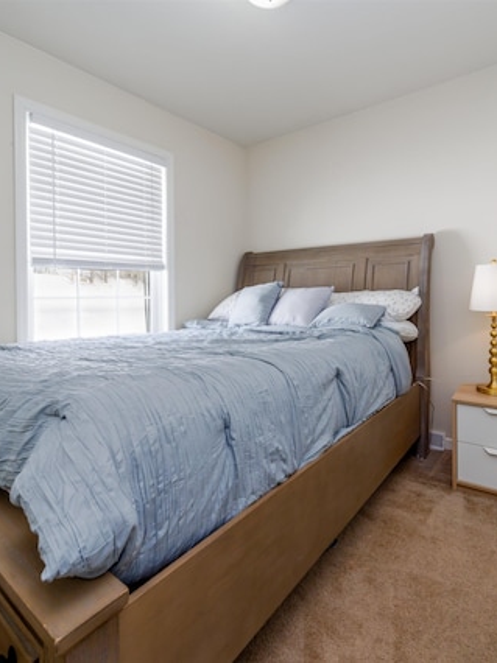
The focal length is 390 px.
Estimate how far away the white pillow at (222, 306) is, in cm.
310.7
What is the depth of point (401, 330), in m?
2.47
